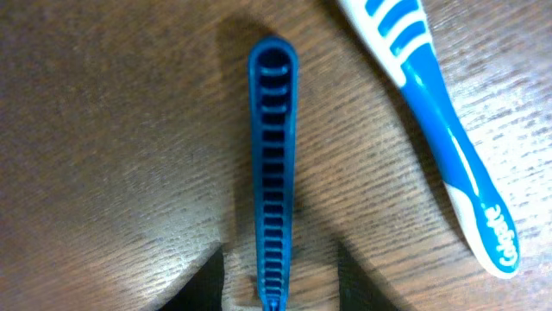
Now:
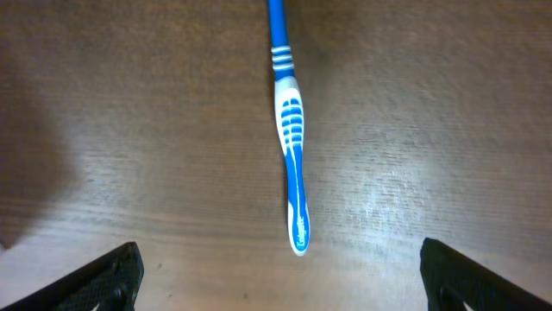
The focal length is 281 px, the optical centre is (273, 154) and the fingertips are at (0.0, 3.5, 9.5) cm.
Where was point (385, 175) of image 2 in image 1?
out of view
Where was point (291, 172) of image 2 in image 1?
[432, 120]
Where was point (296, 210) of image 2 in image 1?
[476, 199]
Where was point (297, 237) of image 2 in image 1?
[499, 249]
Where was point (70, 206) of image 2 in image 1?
out of view
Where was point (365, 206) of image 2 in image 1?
out of view
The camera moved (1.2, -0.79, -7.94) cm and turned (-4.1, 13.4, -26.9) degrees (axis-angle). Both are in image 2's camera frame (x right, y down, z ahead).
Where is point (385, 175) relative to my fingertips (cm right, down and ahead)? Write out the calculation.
Match in image 1: out of view, so can't triangulate
Depth: about 15.8 cm
Right of the camera = (x - centre x) * depth / focal length = (385 - 273) * 15.8 / 281 = 6.3 cm
Down from the camera = (y - centre y) * depth / focal length = (175 - 154) * 15.8 / 281 = 1.2 cm
From the fingertips = (right, down, depth) - fingertips = (6.3, 1.2, 15.8) - (0.0, 3.5, 9.5) = (6.3, -2.3, 6.3) cm
Between the fingers? no
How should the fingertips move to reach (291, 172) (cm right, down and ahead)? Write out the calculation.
Match in image 1: (432, 120)
Lens distortion: small
With the camera's turn undone = (432, 120) rotated by (4.1, -13.4, 26.9) degrees = (359, 159)
Disparity in x = 359 - 291 = 68 px
Pixels from centre = 359 - 273 = 86 px
Depth = (focal length * move right - pixels from centre * move ahead) / disparity = (281 * 1.2 - 86 * (-7.94)) / 68 = (337.2 - (-682.84)) / 68 = 1020.04 / 68 = 15.0 cm
Right of the camera = (x - centre x) * depth / focal length = (291 - 273) * 15.0 / 281 = 1.0 cm
Down from the camera = (y - centre y) * depth / focal length = (172 - 154) * 15.0 / 281 = 1.0 cm
From the fingertips = (right, down, depth) - fingertips = (1.0, 1.0, 15.0) - (0.0, 3.5, 9.5) = (1.0, -2.5, 5.5) cm
Between the fingers? no
